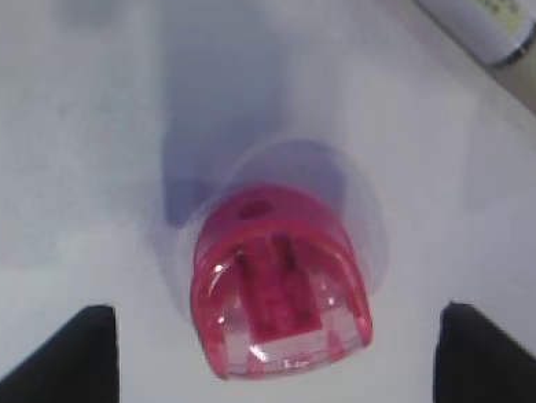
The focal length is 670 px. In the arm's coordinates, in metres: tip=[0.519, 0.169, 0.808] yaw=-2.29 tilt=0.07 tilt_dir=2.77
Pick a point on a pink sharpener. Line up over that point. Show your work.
Pink sharpener: at (281, 282)
Where the gripper would land: (275, 292)
Gap right in the picture ≈ 0.001 m
Gap up in the picture ≈ 0.002 m
Picture right, in the arm's axes = (cos(yaw), sin(yaw)) = (cos(-2.29), sin(-2.29)) = (-0.659, -0.752)
Picture up, in the arm's axes = (-sin(yaw), cos(yaw)) = (0.752, -0.659)
Move = gap right * picture right + gap up * picture up = 0.001 * (-0.659, -0.752) + 0.002 * (0.752, -0.659) = (0.001, -0.002) m
New position = tip + move = (0.519, 0.169) + (0.001, -0.002) = (0.520, 0.167) m
Length of the move = sqrt(0.001^2 + (-0.002)^2) = 0.002 m
Already lined up (within 0.02 m)? 0.002 < 0.02, so yes
